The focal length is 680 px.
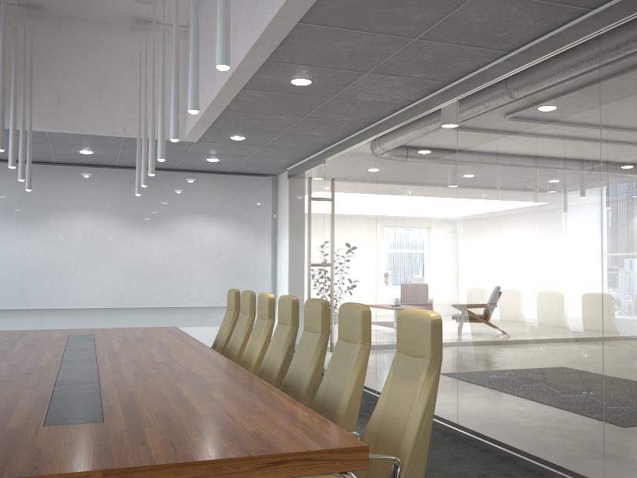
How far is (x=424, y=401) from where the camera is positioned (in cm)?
354

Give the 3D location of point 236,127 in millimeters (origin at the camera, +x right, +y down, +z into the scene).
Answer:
(-1069, -1459, 8888)

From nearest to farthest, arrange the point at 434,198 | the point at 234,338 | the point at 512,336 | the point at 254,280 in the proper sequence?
the point at 512,336 → the point at 434,198 → the point at 234,338 → the point at 254,280

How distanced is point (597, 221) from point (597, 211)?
0.07 m

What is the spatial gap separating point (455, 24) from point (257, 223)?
27.1 ft

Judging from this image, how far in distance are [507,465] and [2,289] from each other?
9.14 m

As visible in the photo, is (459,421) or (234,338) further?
(234,338)

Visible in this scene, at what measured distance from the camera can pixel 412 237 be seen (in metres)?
7.60

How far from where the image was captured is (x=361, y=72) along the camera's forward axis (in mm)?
6398

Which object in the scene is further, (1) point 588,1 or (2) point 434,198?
(2) point 434,198

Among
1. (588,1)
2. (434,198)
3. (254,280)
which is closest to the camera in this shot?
(588,1)

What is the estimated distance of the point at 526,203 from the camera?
18.4 ft

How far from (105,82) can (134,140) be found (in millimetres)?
937

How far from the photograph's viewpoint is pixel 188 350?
20.2 feet

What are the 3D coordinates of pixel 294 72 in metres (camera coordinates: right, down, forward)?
(-0.23, -1.58, 6.45)

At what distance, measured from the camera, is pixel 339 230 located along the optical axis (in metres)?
9.82

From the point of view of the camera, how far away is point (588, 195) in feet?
16.1

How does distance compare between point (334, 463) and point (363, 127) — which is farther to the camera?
point (363, 127)

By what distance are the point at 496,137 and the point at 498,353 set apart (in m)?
1.92

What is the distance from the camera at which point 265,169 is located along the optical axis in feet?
41.2

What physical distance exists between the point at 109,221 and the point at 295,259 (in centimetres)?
339

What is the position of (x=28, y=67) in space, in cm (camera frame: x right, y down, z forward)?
(-380, -225, 903)

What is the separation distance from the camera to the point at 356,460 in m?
2.76
